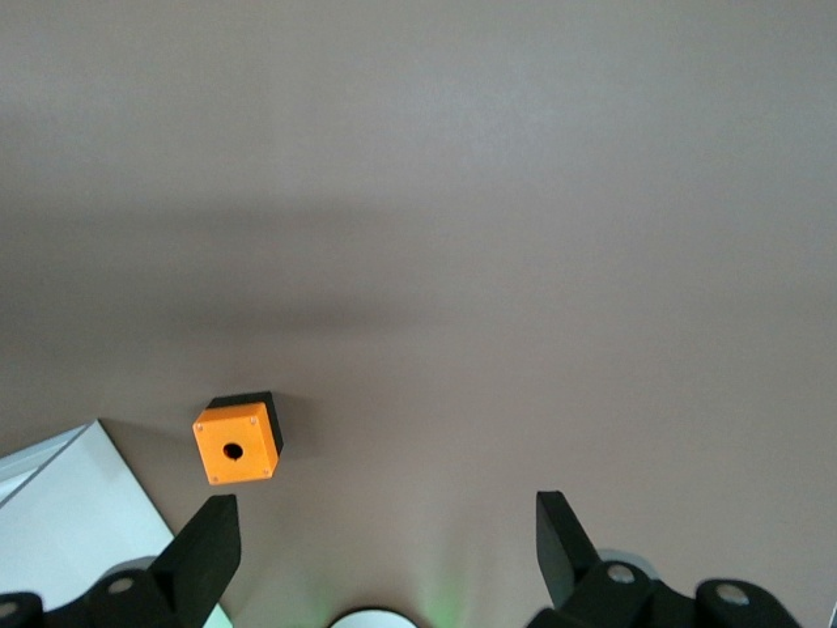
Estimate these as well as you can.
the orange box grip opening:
9.0 cm.
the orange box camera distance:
54.2 cm.
